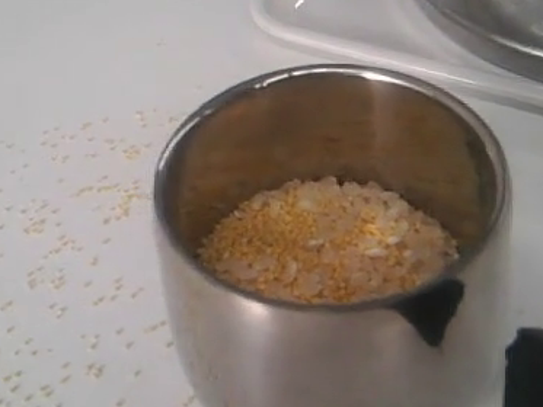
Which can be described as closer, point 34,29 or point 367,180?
point 367,180

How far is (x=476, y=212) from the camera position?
0.500 feet

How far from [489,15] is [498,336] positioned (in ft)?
0.404

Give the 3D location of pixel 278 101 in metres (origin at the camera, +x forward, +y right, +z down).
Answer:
(0.163, 0.002, -0.023)

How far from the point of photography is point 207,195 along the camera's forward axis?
162mm

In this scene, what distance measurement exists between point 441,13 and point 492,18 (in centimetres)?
2.7

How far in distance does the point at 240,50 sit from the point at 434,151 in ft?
0.526

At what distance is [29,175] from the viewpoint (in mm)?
258

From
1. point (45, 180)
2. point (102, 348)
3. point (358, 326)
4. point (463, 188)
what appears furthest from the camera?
point (45, 180)

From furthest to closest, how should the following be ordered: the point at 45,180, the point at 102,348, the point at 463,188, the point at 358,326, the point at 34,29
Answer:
the point at 34,29 → the point at 45,180 → the point at 102,348 → the point at 463,188 → the point at 358,326

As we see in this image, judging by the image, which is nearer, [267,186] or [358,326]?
[358,326]

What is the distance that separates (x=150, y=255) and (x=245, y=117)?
8.1 centimetres

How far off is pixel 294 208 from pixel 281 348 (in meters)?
0.056

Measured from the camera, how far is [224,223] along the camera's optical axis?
17.1 cm

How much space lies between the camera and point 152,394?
0.631 ft

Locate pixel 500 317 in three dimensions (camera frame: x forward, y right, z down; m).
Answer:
(0.203, 0.063, 0.031)

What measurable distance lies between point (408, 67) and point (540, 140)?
56 millimetres

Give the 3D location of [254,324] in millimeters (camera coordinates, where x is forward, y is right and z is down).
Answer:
(120, -3, 20)

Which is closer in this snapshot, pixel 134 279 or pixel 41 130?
pixel 134 279

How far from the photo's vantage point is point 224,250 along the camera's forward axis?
0.538ft

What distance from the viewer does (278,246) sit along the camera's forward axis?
164 mm

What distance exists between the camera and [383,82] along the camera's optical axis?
157 mm

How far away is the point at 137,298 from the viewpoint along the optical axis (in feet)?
0.705
